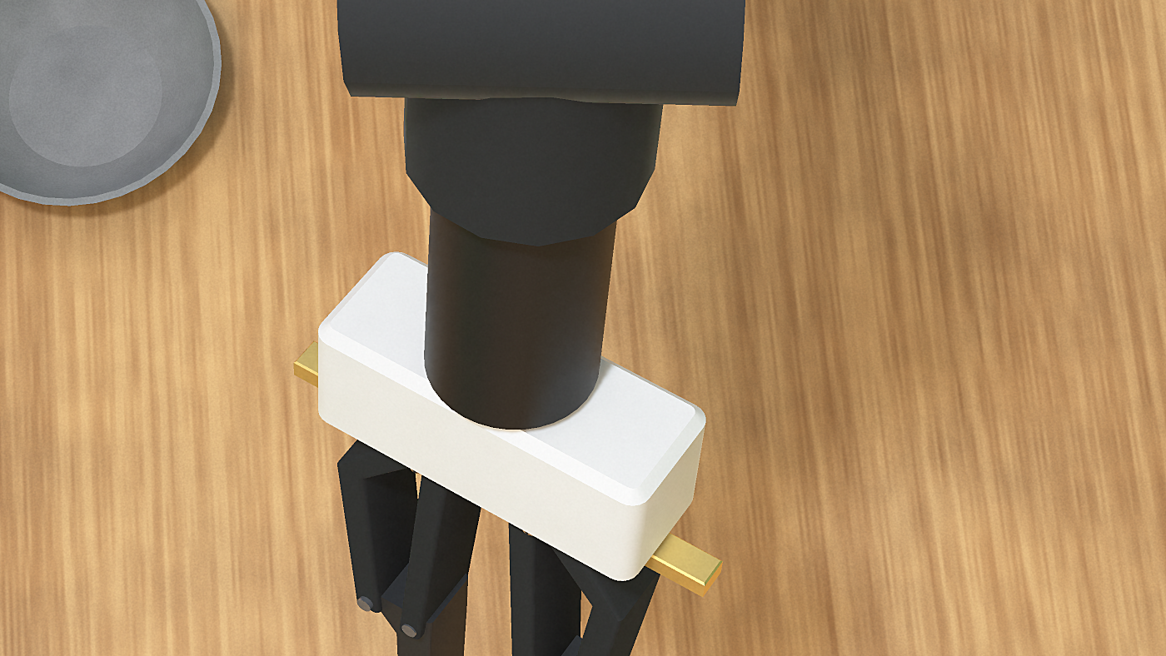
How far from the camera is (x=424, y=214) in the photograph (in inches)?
46.22

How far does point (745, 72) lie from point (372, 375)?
19.55 inches

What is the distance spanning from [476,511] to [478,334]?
122mm

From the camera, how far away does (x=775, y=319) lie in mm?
1159

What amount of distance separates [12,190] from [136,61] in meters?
0.083

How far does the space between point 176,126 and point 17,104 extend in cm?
6.8

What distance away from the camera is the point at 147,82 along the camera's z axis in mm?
1188

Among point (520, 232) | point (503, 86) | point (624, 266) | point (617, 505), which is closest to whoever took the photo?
point (503, 86)

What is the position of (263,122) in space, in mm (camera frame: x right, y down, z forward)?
(-129, -83, 1187)

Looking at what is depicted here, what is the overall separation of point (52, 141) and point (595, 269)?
55.5 centimetres

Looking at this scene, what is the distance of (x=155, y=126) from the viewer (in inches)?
46.52

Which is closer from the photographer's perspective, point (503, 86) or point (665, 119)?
point (503, 86)

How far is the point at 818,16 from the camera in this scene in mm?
1201

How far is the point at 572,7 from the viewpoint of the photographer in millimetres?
578

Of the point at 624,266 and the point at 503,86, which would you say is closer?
the point at 503,86

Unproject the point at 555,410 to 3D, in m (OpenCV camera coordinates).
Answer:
(-0.007, 0.020, 0.705)

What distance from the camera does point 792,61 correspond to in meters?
1.194

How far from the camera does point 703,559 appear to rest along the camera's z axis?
73.6 cm

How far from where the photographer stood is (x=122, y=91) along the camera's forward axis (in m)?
1.187

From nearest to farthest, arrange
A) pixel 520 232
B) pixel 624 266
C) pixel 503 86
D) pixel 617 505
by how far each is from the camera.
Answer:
pixel 503 86 → pixel 520 232 → pixel 617 505 → pixel 624 266

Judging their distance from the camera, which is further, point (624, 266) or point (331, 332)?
point (624, 266)

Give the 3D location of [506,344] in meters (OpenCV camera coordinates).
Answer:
(-0.018, 0.004, 0.681)

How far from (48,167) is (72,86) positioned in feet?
0.122
